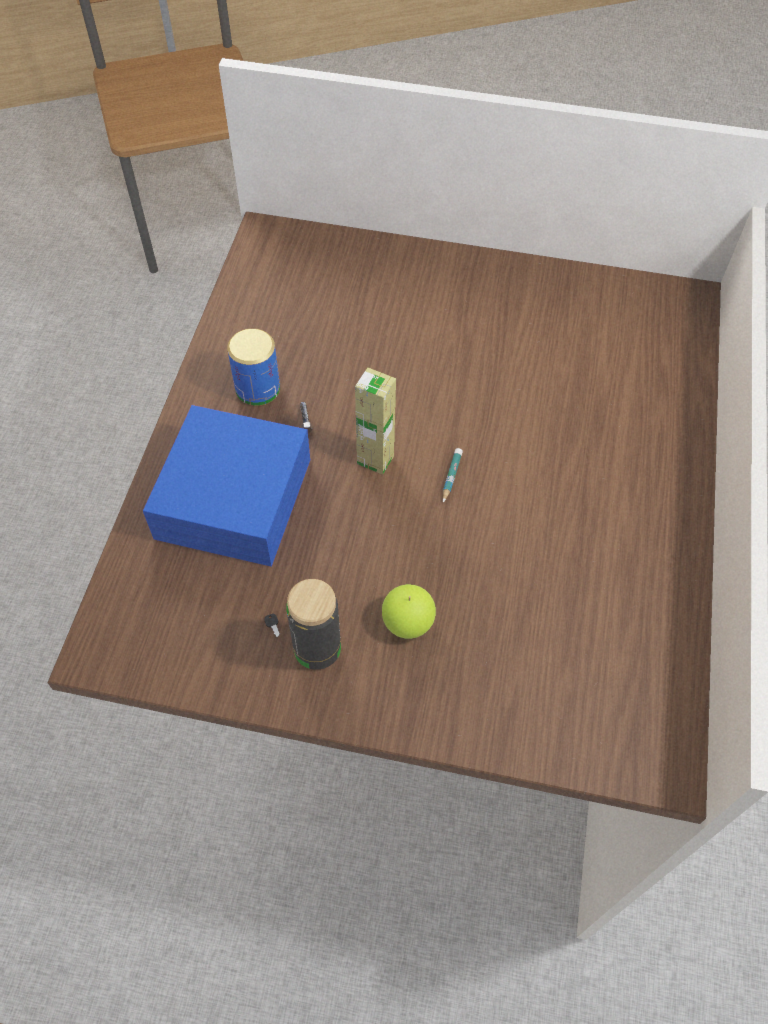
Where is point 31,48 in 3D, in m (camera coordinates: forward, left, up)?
(3.299, 1.219, 1.604)

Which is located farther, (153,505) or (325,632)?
(153,505)

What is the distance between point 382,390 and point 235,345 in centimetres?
28.9

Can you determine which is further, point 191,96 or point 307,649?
point 191,96

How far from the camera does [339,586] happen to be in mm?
1388

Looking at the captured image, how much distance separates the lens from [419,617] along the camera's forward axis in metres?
1.295

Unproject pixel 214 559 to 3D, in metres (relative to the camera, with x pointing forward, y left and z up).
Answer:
(1.410, 0.251, -0.070)

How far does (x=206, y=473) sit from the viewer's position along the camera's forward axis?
1.394 m

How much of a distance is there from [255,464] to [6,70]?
268.1 cm

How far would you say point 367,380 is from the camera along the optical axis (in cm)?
134.7

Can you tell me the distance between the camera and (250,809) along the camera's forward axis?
6.968 ft

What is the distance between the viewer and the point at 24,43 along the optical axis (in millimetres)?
3278

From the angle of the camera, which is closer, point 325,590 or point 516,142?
point 325,590

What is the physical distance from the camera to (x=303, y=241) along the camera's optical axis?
1.771 metres

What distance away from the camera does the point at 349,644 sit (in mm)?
1339

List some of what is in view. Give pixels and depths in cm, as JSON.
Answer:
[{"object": "can", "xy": [254, 366], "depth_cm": 147.8}, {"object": "box", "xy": [229, 485], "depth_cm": 138.3}]

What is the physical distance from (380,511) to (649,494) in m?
0.418

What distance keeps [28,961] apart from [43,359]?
5.391ft
